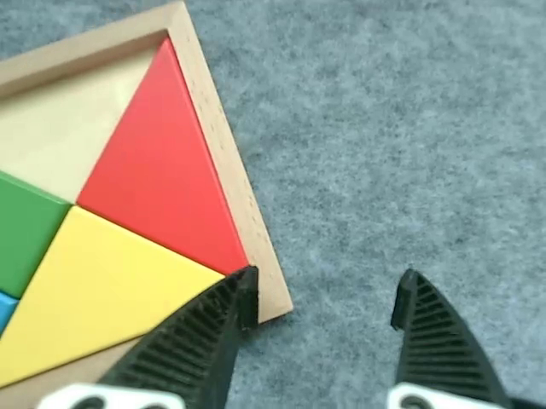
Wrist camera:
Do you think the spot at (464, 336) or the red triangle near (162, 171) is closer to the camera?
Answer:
Going with the spot at (464, 336).
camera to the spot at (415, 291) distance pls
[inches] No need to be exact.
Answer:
4 in.
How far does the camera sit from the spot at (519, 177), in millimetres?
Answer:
144 mm from the camera.
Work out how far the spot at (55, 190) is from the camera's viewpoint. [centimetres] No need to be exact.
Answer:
It's roughly 14 cm from the lens.
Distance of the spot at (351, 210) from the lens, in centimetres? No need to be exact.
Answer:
Close to 14 cm.
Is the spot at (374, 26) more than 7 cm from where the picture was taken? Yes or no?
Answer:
yes
